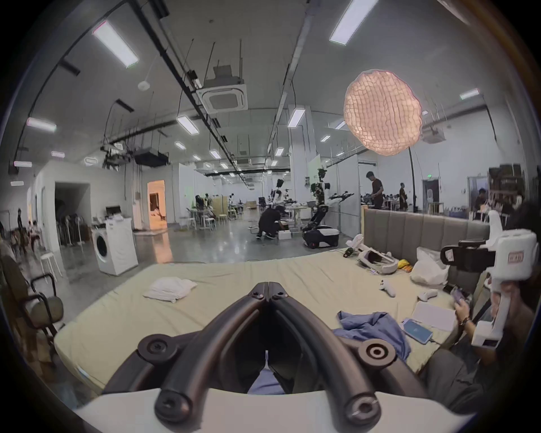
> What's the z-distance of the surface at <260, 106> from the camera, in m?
5.82
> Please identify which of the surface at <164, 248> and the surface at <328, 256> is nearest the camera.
surface at <328, 256>
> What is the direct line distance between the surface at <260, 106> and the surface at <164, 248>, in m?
6.48
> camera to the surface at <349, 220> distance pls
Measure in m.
3.27
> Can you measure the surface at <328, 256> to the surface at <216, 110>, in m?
3.87
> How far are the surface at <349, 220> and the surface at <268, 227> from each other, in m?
1.97
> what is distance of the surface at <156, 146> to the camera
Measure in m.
5.66
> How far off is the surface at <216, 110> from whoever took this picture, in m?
3.13
